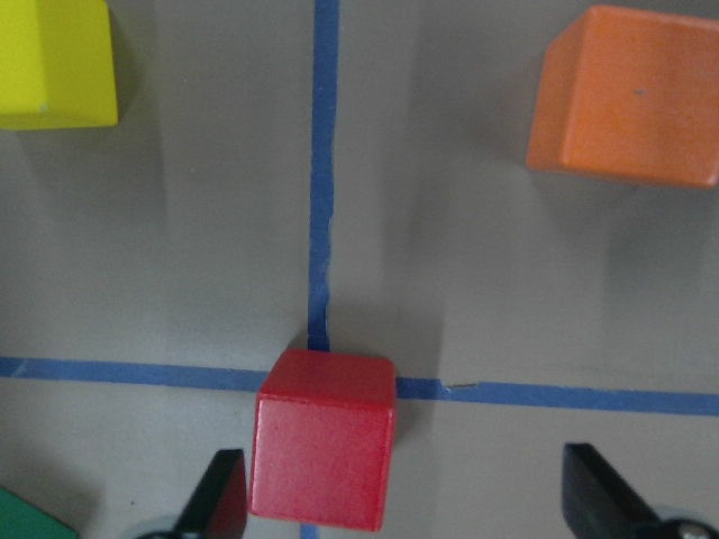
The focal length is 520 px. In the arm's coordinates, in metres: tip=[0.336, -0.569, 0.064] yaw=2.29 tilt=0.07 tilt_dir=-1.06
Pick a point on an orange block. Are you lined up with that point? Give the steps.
Orange block: pixel (627, 111)
Where the gripper would land: (400, 425)
Error right in the picture ≈ 0.071 m
Error up in the picture ≈ 0.104 m
Picture right, in the arm's axes = (cos(yaw), sin(yaw)) = (cos(2.29), sin(2.29)) = (-0.659, 0.752)
Picture up, in the arm's axes = (-sin(yaw), cos(yaw)) = (-0.752, -0.659)
Move = error right × picture right + error up × picture up = 0.071 × (-0.659, 0.752) + 0.104 × (-0.752, -0.659) = (-0.125, -0.015) m
Target = tip + move = (0.336, -0.569) + (-0.125, -0.015) = (0.211, -0.584) m
Distance to move = √((-0.125)² + (-0.015)²) = 0.126 m
Lined up (within 0.02 m)? 0.126 ≥ 0.02, so no
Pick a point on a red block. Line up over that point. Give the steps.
Red block: pixel (326, 404)
Where the gripper would land: (400, 425)
Error right in the picture ≈ -0.026 m
Error up in the picture ≈ 0.008 m
Picture right, in the arm's axes = (cos(yaw), sin(yaw)) = (cos(2.29), sin(2.29)) = (-0.659, 0.752)
Picture up, in the arm's axes = (-sin(yaw), cos(yaw)) = (-0.752, -0.659)
Move = error right × picture right + error up × picture up = -0.026 × (-0.659, 0.752) + 0.008 × (-0.752, -0.659) = (0.011, -0.025) m
Target = tip + move = (0.336, -0.569) + (0.011, -0.025) = (0.347, -0.594) m
Distance to move = √(0.011² + (-0.025)²) = 0.027 m
Lined up to begin with (within 0.02 m)? 0.027 ≥ 0.02, so no
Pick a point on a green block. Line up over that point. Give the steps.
Green block: pixel (24, 521)
Where the gripper would land: (400, 425)
Error right in the picture ≈ -0.177 m
Error up in the picture ≈ -0.064 m
Picture right, in the arm's axes = (cos(yaw), sin(yaw)) = (cos(2.29), sin(2.29)) = (-0.659, 0.752)
Picture up, in the arm's axes = (-sin(yaw), cos(yaw)) = (-0.752, -0.659)
Move = error right × picture right + error up × picture up = -0.177 × (-0.659, 0.752) + (-0.064) × (-0.752, -0.659) = (0.165, -0.091) m
Target = tip + move = (0.336, -0.569) + (0.165, -0.091) = (0.501, -0.660) m
Distance to move = √(0.165² + (-0.091)²) = 0.188 m
Lined up to begin with (within 0.02 m)? 0.188 ≥ 0.02, so no
